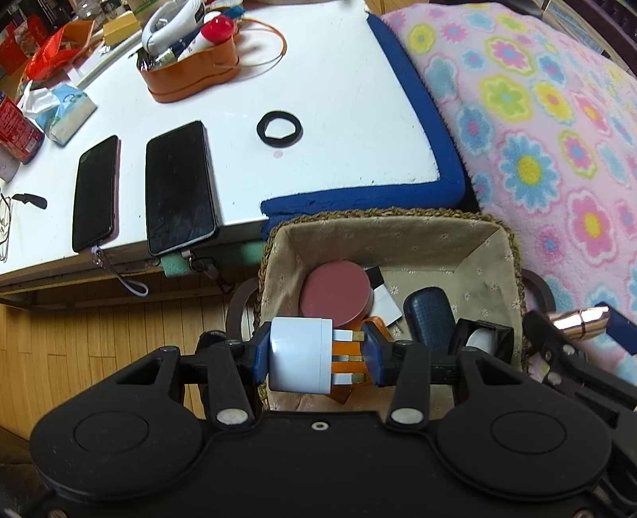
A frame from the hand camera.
Find the round maroon lid. Give the pixel, then the depth in cm. -> <337, 293>, 29.2 cm
Give a pixel on a dark blue case, and its distance along the optical axis in cm. -> <428, 317>, 28.4 cm
Would you say the basket at <398, 217> is behind pixel <236, 408>, depth-wise, from the camera's view? (Y/N) -> Y
Point to the white plug, then give the depth in cm. -> <299, 355>, 12.2 cm
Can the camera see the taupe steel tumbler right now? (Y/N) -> N
